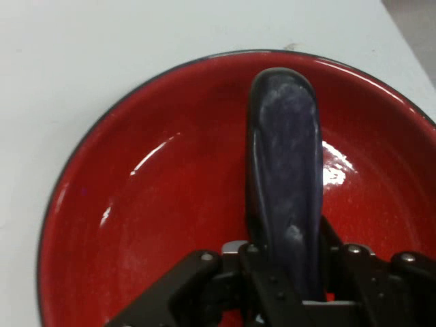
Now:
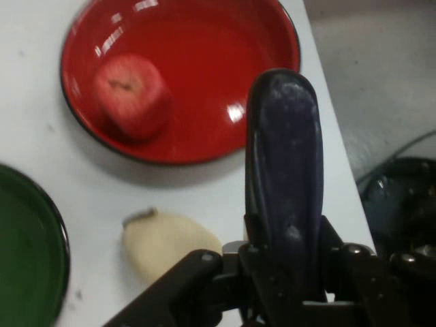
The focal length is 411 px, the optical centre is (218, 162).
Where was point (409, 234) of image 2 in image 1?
out of view
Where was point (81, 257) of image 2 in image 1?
out of view
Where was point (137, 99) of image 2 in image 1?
out of view
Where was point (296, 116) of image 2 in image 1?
moved
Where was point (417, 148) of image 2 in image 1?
out of view
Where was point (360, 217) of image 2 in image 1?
out of view
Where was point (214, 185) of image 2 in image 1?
out of view
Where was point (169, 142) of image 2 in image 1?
out of view
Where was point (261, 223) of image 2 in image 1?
on the gripper
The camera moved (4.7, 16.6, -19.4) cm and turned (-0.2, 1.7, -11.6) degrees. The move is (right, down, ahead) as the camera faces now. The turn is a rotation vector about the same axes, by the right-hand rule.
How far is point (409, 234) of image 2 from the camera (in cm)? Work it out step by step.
Match in image 1: out of view, so can't triangulate
Estimated depth ≈ 88.0 cm
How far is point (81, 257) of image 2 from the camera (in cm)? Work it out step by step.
Match in image 1: out of view, so can't triangulate
Estimated depth ≈ 38.9 cm
